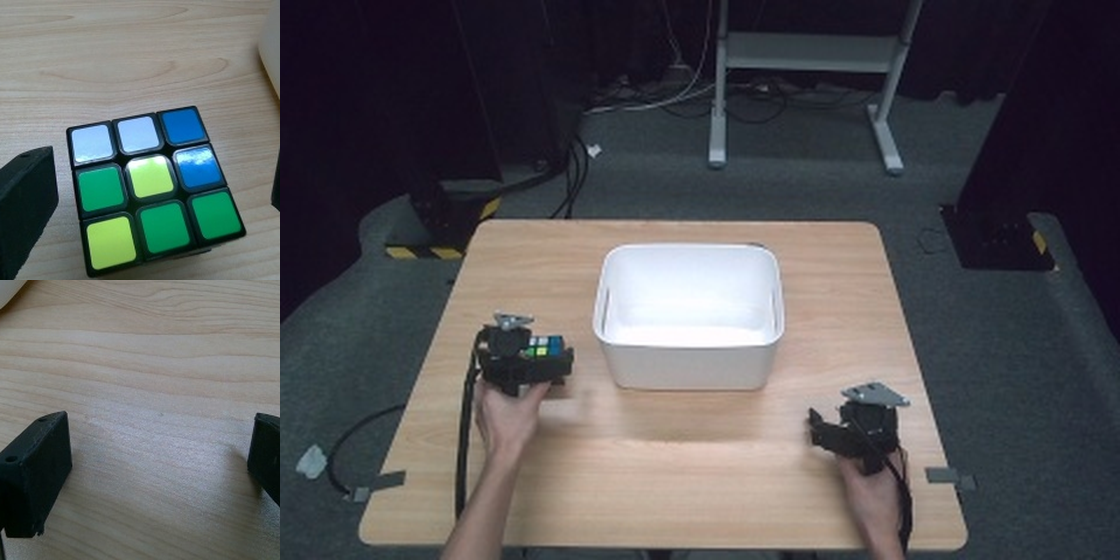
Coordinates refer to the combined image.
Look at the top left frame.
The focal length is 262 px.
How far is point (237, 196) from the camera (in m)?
0.154
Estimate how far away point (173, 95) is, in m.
0.184
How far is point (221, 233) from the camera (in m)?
0.089
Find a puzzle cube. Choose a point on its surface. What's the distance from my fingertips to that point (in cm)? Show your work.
Where the fingertips would meet: at (161, 161), depth ≈ 11.4 cm
Puzzle cube: at (155, 187), depth ≈ 9.5 cm
Ahead = object depth - fingertip depth = 9.5 - 11.4 = -1.9 cm
Right of the fingertips ≈ -0.4 cm
Down from the fingertips ≈ 0.8 cm
Distance = sqrt(ahead^2 + right^2 + down^2) = sqrt((-1.9)^2 + (-0.4)^2 + 0.8^2) = 2.1 cm
